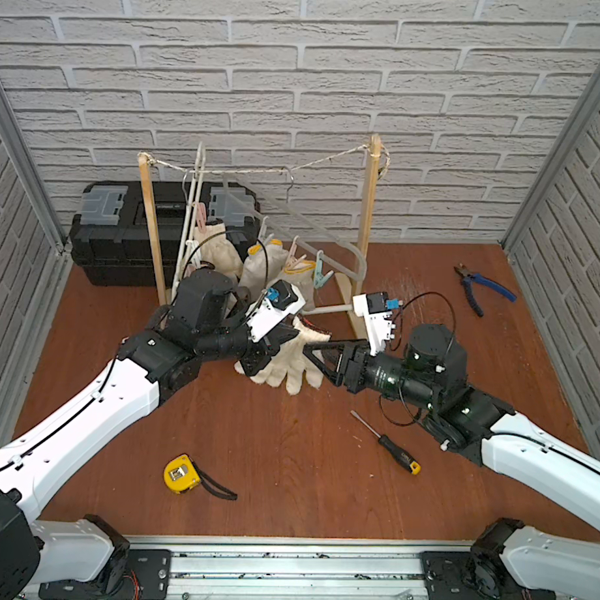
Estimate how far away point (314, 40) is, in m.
0.879
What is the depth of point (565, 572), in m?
0.555
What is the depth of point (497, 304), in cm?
111.6
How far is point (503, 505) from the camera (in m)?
0.832
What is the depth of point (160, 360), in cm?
55.0
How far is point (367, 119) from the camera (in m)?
1.009
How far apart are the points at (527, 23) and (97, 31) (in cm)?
78.2
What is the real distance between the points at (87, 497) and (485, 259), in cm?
105.7
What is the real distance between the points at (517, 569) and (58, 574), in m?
0.583
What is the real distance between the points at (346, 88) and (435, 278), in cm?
50.2
